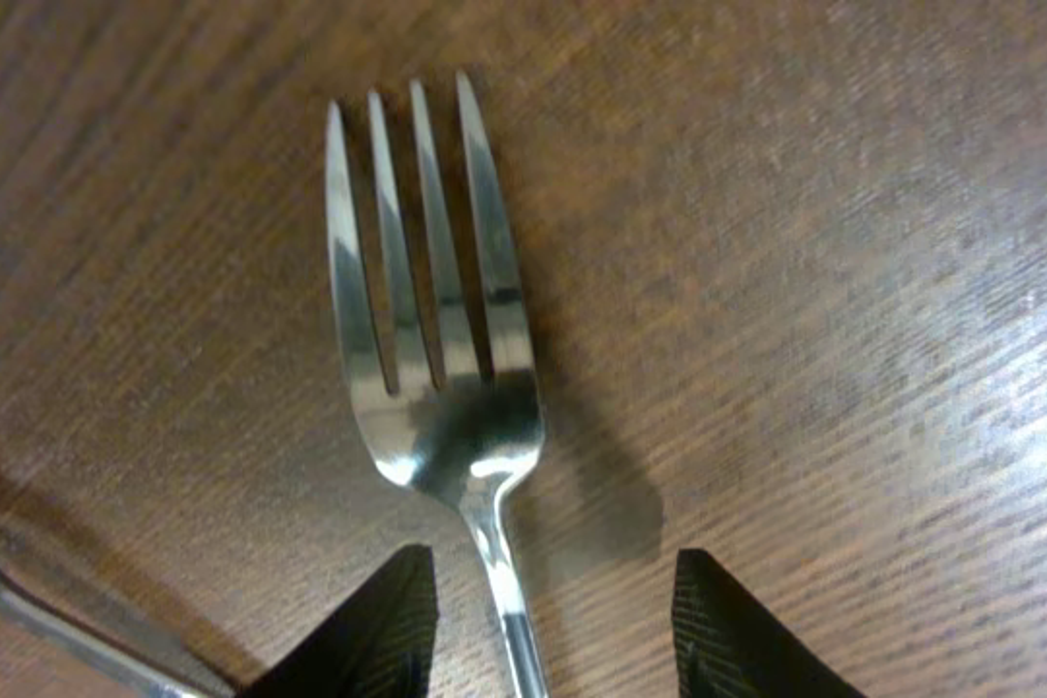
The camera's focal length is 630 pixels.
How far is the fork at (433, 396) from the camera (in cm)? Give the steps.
Real size ≈ 2.8 cm
Edge pixels: (354, 410), (534, 379)
Apparent size = √((534 − 354)² + (410 − 379)²) = 183 px
Depth = focal length × real size ÷ apparent size = 630 × 2.8 ÷ 183 = 9.6 cm
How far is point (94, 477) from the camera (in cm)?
11.4
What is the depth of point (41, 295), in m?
0.101
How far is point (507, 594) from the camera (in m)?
0.107
